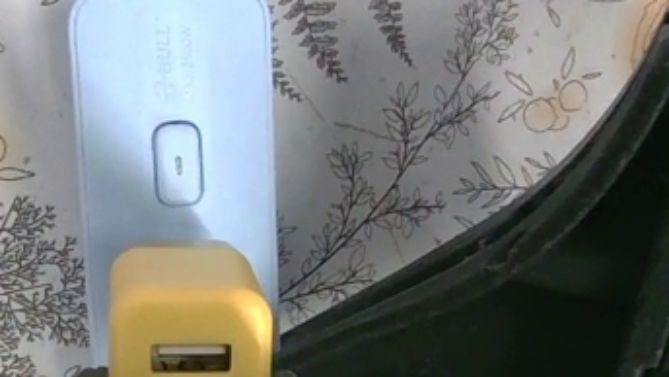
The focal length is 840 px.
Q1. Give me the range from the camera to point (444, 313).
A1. Maybe 0.159 m.

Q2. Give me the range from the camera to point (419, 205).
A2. Maybe 0.231 m.

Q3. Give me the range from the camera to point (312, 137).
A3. Maybe 0.220 m.

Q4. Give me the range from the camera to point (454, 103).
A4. Maybe 0.231 m.

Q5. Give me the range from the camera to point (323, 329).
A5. Maybe 0.177 m.

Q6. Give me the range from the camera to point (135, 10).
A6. Maybe 0.176 m.

